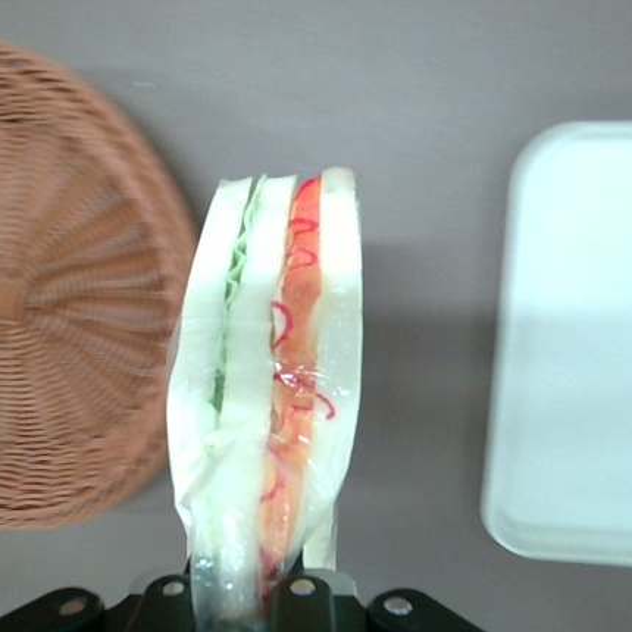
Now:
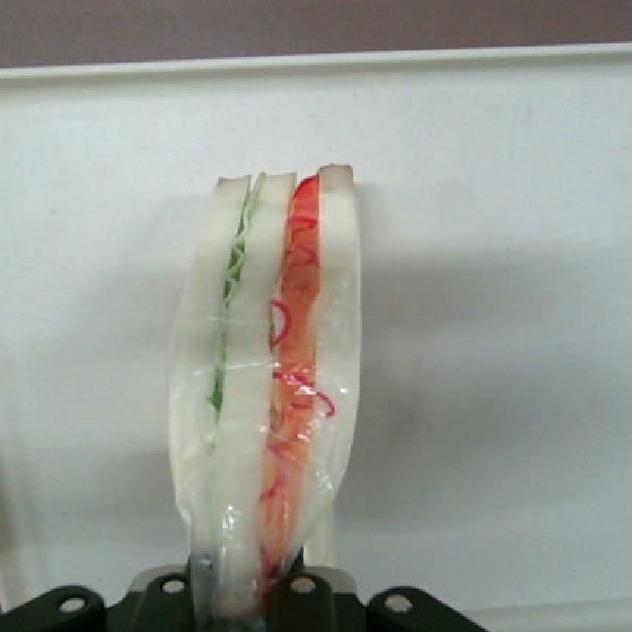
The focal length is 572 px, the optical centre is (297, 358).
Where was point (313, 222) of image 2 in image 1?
moved
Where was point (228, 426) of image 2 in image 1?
moved
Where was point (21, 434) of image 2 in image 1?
[525, 365]
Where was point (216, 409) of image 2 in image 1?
moved
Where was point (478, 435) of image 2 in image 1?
out of view
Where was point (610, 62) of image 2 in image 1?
out of view
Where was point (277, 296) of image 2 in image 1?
moved
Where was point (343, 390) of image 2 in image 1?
moved
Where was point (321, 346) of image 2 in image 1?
moved
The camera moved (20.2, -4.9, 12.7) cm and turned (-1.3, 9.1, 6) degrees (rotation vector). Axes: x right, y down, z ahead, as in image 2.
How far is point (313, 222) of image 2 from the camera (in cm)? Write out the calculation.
In image 1: it moved, so can't triangulate
Estimated depth: about 18.0 cm
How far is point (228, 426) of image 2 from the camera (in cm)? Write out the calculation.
In image 1: it moved, so can't triangulate
Estimated depth: about 14.2 cm
